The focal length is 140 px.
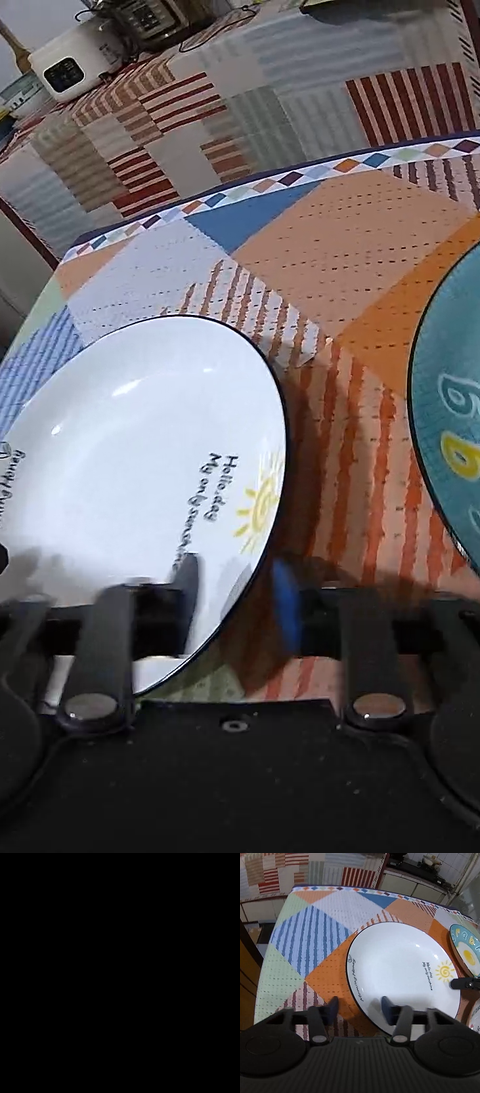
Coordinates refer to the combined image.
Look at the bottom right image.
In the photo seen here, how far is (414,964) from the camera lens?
0.738 ft

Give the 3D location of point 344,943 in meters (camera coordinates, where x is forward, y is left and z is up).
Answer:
(0.228, 0.026, 0.050)

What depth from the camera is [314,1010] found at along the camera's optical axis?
9.1 cm

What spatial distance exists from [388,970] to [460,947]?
0.258 metres

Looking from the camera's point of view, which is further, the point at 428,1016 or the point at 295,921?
the point at 295,921

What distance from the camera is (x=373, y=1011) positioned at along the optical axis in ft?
0.533

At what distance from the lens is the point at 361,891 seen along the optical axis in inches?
12.87

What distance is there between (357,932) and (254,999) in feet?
1.262

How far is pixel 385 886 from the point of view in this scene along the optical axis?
0.991 m

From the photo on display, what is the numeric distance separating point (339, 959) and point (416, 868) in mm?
1250

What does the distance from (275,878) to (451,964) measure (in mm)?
1199

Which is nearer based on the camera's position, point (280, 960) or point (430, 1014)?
point (430, 1014)

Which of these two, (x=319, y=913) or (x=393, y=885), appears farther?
(x=393, y=885)

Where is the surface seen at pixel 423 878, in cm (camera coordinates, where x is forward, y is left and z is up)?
(96.7, -60.6, 88.2)

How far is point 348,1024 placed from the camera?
0.552 feet

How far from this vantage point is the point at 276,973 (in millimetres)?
177

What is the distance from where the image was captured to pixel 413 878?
92.6cm
